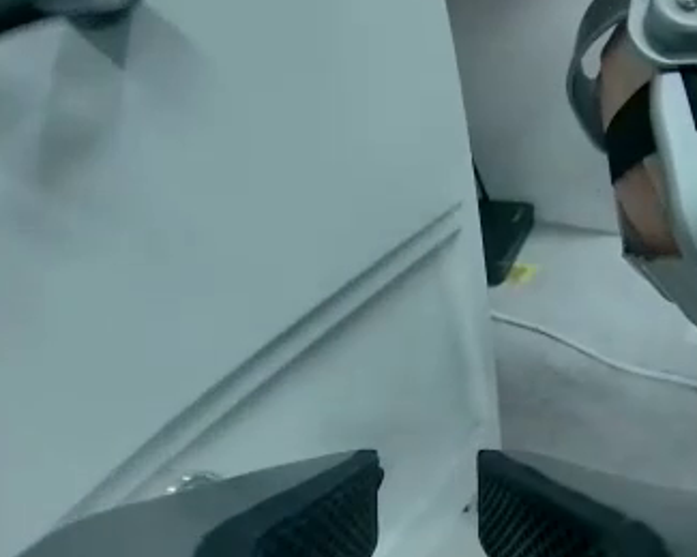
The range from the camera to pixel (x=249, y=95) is 72 millimetres.
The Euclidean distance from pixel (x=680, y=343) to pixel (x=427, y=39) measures 456 millimetres.
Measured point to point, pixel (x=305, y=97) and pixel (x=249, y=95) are 15 millimetres apart.
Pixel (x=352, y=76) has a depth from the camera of 87 millimetres.
